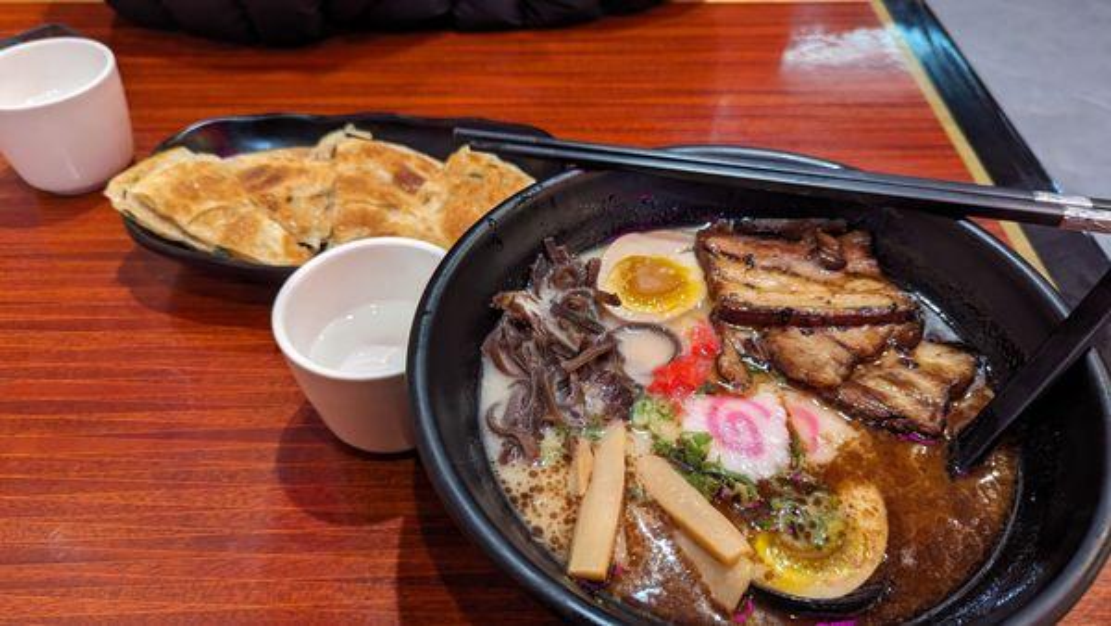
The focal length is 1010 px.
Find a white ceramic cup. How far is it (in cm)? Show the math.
Pixel: (336, 300)
Edge pixels: (352, 445), (358, 241)
Size in the image = sqrt((358 - 352)^2 + (445 - 241)^2) = 204 px
Real size: about 7.6 cm
Depth = focal length * real size / size in the image = 1010 * 7.6 / 204 = 37.6 cm
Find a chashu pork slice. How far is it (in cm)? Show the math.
Pixel: (798, 280)
Edge pixels: (702, 265), (913, 300)
Size in the image = sqrt((913 - 702)^2 + (300 - 265)^2) = 214 px
Real size: about 8.3 cm
Depth = focal length * real size / size in the image = 1010 * 8.3 / 214 = 39.2 cm
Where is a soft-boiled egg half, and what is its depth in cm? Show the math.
Pixel: (652, 275)
Edge pixels: (599, 275), (704, 280)
Size in the image = sqrt((704 - 599)^2 + (280 - 275)^2) = 105 px
Real size: about 4.2 cm
Depth = focal length * real size / size in the image = 1010 * 4.2 / 105 = 40.4 cm
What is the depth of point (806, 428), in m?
0.35
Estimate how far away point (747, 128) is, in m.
0.56
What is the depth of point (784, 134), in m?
0.55
